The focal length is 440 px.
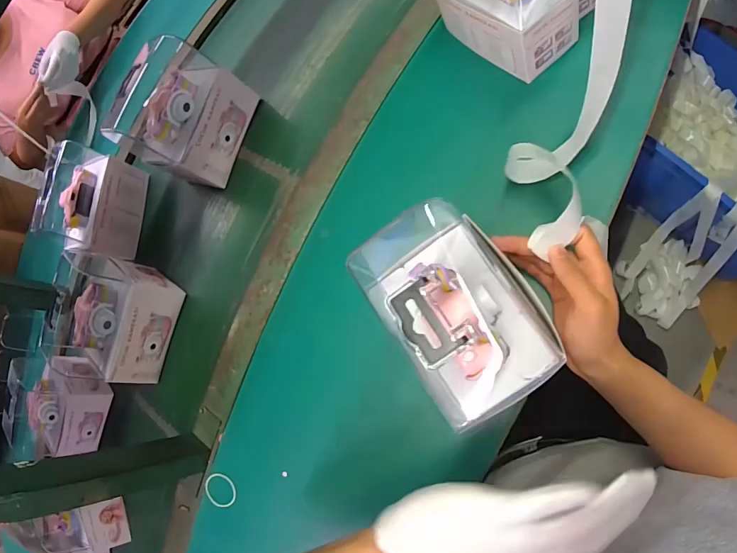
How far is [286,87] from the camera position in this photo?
630mm

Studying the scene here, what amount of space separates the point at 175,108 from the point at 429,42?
1.106 feet

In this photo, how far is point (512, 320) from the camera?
12.58 inches

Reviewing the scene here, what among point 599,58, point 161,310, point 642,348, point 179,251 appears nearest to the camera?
point 599,58

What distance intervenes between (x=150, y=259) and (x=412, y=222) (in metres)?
0.486

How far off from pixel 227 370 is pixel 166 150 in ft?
0.953

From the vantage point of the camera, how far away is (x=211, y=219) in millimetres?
592

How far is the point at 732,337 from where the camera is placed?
0.871 metres

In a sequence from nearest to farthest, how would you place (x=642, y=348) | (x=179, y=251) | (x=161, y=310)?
(x=642, y=348)
(x=161, y=310)
(x=179, y=251)

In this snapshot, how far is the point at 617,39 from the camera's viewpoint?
0.984 feet

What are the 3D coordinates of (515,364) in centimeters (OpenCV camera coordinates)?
(11.3, 6.9, 31.9)

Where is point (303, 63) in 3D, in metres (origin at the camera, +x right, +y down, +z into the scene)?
(-0.116, -0.331, 0.628)

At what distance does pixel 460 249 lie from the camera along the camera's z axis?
34.6cm

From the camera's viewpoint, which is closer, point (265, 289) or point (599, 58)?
point (599, 58)

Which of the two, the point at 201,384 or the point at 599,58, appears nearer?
the point at 599,58

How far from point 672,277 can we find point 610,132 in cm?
78.5

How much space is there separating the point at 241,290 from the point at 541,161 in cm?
38.9

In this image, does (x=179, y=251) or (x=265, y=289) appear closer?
(x=265, y=289)

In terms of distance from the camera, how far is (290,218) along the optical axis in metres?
0.532

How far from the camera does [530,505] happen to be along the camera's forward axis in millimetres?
185

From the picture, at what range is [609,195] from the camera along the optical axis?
0.393m

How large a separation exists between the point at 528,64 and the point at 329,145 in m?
0.260

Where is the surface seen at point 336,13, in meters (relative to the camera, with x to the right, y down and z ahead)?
(-0.073, -0.423, 0.621)
